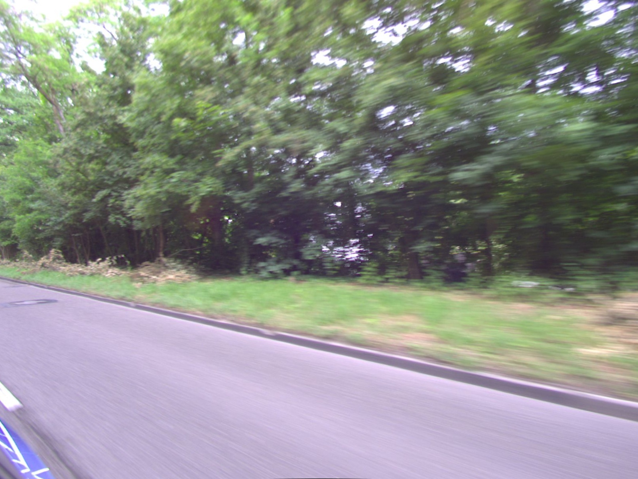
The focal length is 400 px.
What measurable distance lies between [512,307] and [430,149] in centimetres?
327

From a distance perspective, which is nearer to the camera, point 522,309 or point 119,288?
point 522,309

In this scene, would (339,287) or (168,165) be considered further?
(168,165)

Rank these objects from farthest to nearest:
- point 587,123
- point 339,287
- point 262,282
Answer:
point 262,282 > point 339,287 > point 587,123

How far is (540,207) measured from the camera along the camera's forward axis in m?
8.18

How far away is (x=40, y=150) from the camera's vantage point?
23577 millimetres

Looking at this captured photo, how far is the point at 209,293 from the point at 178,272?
3686 mm

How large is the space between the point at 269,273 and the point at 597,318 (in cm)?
958

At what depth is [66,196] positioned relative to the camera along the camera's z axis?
2082cm

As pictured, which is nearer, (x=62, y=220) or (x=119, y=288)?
(x=119, y=288)

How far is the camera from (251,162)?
39.8 ft

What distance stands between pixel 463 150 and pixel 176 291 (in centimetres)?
747

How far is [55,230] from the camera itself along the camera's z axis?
72.3 ft

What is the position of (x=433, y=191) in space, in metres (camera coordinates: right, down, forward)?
(2.70, -1.09, 9.36)

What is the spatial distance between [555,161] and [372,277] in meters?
5.74

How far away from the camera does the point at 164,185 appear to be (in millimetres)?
11179

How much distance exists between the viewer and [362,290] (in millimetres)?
8947

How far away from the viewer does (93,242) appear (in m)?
22.9

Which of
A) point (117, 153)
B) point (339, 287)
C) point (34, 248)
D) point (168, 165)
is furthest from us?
point (34, 248)

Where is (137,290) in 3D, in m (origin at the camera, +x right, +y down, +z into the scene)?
(-4.99, 1.36, 11.03)

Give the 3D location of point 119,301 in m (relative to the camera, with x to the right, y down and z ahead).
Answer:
(-5.10, 1.54, 10.25)

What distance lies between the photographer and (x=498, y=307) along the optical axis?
19.9 feet

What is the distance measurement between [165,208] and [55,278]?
7.69m
